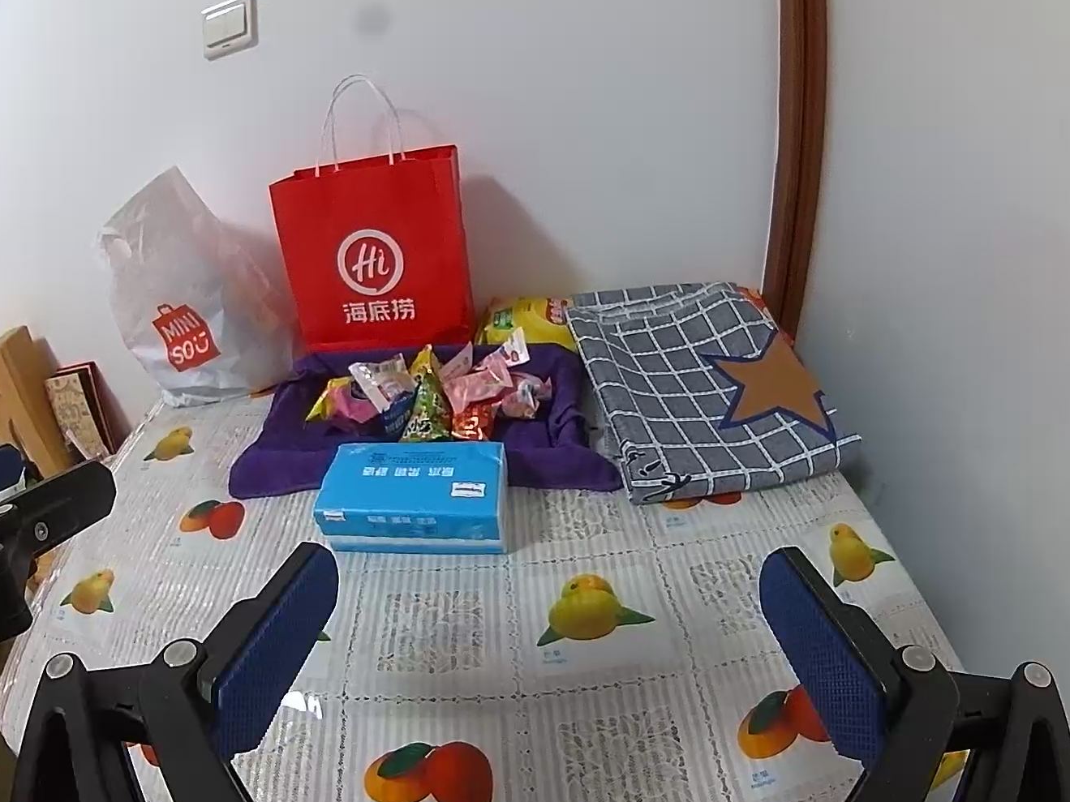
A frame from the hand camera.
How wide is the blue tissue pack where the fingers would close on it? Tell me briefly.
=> About 93 millimeters across.
